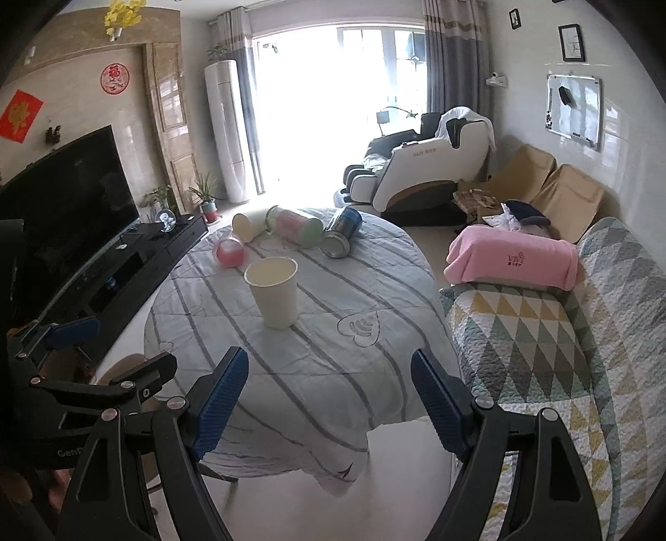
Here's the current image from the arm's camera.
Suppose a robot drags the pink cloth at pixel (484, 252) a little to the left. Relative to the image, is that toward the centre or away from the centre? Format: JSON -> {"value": "toward the centre"}
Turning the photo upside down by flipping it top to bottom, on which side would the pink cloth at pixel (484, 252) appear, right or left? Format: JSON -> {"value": "right"}
